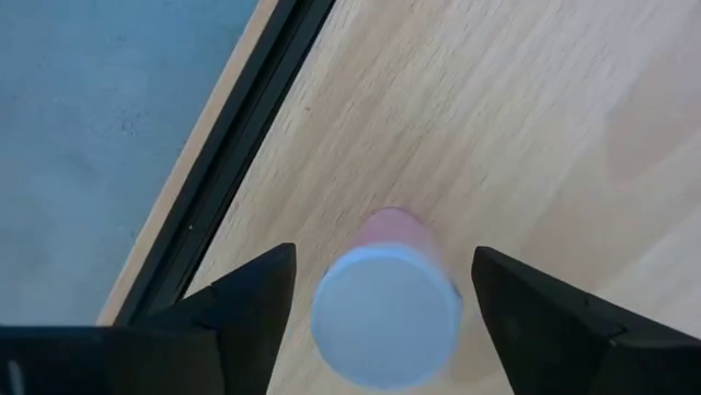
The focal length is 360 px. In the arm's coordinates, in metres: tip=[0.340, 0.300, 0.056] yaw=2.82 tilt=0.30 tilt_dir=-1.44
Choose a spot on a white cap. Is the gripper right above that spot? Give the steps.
White cap: pixel (386, 313)
Where the gripper would land: (386, 262)
Offset right in the image ~ 0.001 m
Offset up in the image ~ 0.003 m
Image right, in the arm's axes = (cos(yaw), sin(yaw)) = (cos(2.82), sin(2.82)) = (-0.949, 0.316)
Image up, in the arm's axes = (-sin(yaw), cos(yaw)) = (-0.316, -0.949)
Move = offset right * image right + offset up * image up = 0.001 * (-0.949, 0.316) + 0.003 * (-0.316, -0.949) = (-0.002, -0.003) m
New position = tip + move = (0.340, 0.300) + (-0.002, -0.003) = (0.338, 0.297) m
Length of the move = sqrt((-0.002)**2 + (-0.003)**2) = 0.004 m
Lined up (within 0.02 m)? 0.004 < 0.02, so yes
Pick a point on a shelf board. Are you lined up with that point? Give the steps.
Shelf board: pixel (494, 131)
Where the gripper would land: (386, 262)
Offset right in the image ~ 0.034 m
Offset up in the image ~ 0.041 m
Image right, in the arm's axes = (cos(yaw), sin(yaw)) = (cos(2.82), sin(2.82)) = (-0.949, 0.316)
Image up, in the arm's axes = (-sin(yaw), cos(yaw)) = (-0.316, -0.949)
Move = offset right * image right + offset up * image up = 0.034 * (-0.949, 0.316) + 0.041 * (-0.316, -0.949) = (-0.045, -0.028) m
New position = tip + move = (0.340, 0.300) + (-0.045, -0.028) = (0.295, 0.272) m
Length of the move = sqrt((-0.045)**2 + (-0.028)**2) = 0.053 m
Lined up (within 0.02 m)? 0.053 >= 0.02, so no
